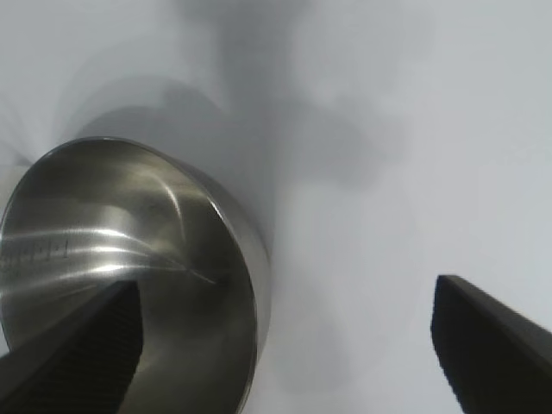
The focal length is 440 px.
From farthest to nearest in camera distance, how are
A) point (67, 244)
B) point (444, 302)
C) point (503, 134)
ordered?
1. point (67, 244)
2. point (503, 134)
3. point (444, 302)

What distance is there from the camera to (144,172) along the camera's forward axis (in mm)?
323

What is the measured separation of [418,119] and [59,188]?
24.0 cm

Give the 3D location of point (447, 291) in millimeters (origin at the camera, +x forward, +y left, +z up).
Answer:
(112, -42, -24)

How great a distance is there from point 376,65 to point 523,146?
10.3cm

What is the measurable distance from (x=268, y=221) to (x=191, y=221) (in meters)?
0.061

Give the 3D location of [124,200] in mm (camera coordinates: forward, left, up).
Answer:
(336, 117, -2)

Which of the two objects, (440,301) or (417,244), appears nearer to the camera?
(440,301)

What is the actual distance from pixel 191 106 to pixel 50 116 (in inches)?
5.39

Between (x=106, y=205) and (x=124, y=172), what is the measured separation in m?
0.034

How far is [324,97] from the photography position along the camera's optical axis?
307 millimetres

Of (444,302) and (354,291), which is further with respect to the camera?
(354,291)

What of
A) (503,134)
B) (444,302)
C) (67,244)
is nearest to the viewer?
(444,302)

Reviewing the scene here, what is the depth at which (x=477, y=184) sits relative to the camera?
27.6 cm

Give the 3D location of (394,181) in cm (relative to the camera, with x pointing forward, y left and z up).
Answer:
(29.3, -7.6, 1.0)

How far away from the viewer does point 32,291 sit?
311 millimetres

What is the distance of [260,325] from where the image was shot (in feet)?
0.790

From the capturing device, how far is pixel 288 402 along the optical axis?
1.049 feet

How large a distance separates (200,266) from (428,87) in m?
0.205

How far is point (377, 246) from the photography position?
11.69 inches

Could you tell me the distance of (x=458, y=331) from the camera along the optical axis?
107 mm

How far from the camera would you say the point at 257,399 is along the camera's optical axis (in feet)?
1.074
